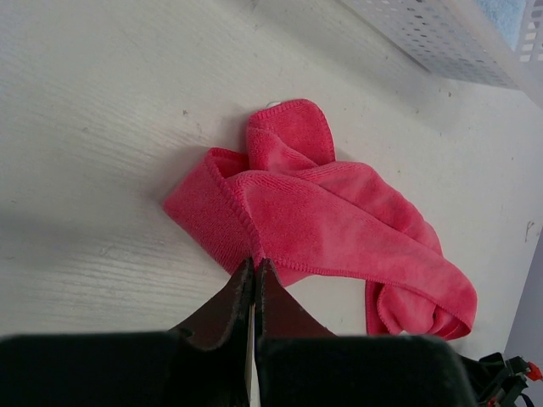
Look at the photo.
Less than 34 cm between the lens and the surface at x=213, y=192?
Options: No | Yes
Yes

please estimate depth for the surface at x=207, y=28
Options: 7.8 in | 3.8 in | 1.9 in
7.8 in

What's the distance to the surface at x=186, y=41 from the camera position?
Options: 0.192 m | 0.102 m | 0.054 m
0.192 m

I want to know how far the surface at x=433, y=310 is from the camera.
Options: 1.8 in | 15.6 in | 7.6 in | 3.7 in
15.6 in

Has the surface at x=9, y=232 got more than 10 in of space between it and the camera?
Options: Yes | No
No

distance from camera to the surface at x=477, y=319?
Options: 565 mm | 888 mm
565 mm

